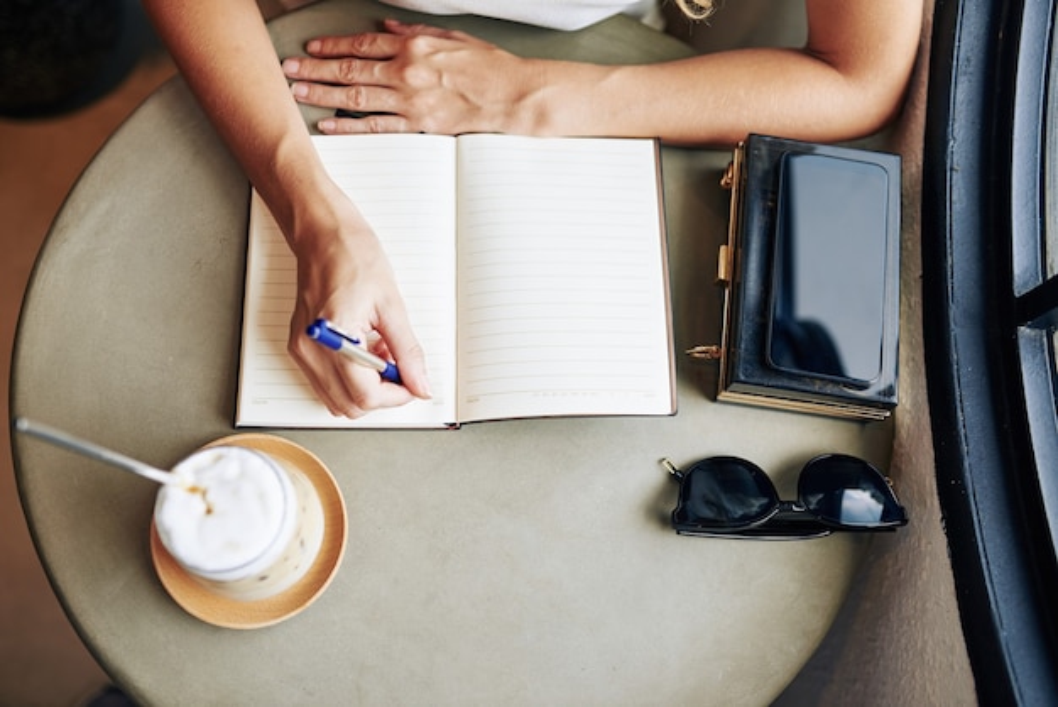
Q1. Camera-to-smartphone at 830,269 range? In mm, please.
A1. It's 801 millimetres away.

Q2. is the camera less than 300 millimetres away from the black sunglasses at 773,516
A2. No.

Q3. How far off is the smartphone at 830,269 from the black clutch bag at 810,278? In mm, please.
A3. approx 15 millimetres

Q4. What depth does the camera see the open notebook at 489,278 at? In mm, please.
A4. Roughly 805 millimetres.

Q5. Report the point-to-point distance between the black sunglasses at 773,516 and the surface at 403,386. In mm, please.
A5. Just about 260 millimetres.

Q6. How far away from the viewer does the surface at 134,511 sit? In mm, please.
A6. 776 millimetres from the camera.

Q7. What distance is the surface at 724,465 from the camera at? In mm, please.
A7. Around 793 millimetres.

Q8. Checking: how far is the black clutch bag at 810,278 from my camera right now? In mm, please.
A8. Depth: 799 millimetres.

